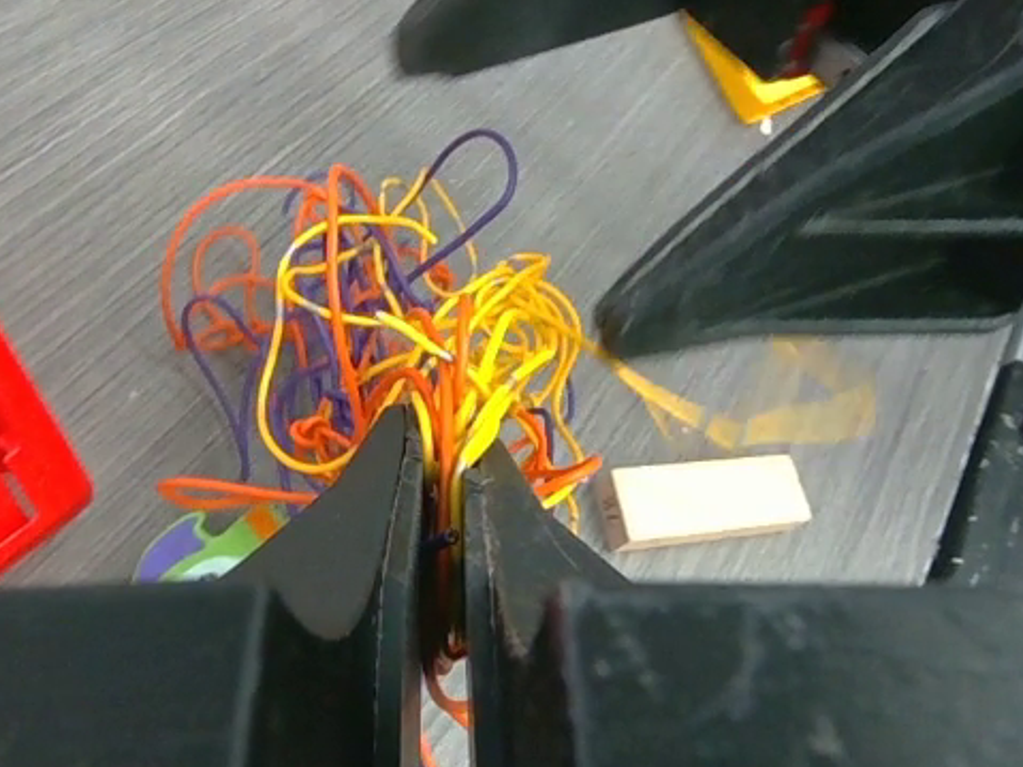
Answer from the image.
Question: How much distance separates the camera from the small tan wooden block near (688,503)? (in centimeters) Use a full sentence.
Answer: Along the camera's viewing axis, the small tan wooden block near (688,503) is 30.6 centimeters out.

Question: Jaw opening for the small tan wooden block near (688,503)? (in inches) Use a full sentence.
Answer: Measured across, the small tan wooden block near (688,503) comes to 1.0 inches.

